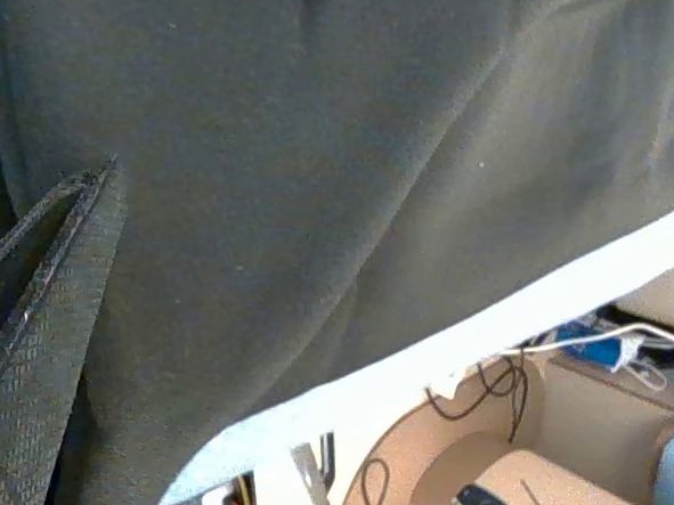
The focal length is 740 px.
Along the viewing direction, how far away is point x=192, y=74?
About 141 mm
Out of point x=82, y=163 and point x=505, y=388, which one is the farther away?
Point x=505, y=388
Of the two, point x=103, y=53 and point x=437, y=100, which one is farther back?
Point x=437, y=100
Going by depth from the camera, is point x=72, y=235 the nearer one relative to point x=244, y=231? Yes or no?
Yes
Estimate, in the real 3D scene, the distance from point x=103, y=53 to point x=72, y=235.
About 43 mm
